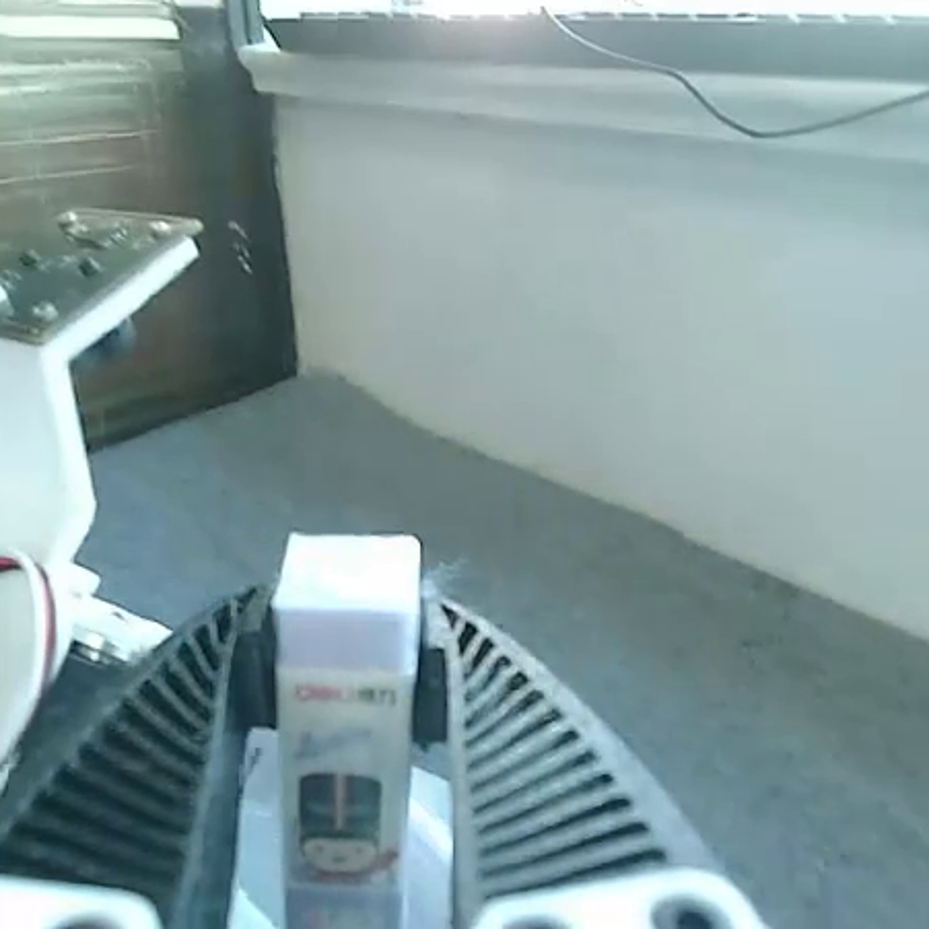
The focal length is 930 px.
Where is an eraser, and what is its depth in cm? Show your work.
Position in the image: (347, 651)
Edges: (277, 731), (410, 731)
Apparent size = 410 - 277 = 133 px
Real size ≈ 1.8 cm
Depth = focal length × real size / apparent size = 930 × 1.8 / 133 = 12.6 cm
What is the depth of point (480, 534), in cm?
59.4
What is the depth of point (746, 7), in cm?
42.2
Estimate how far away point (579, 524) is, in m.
0.603
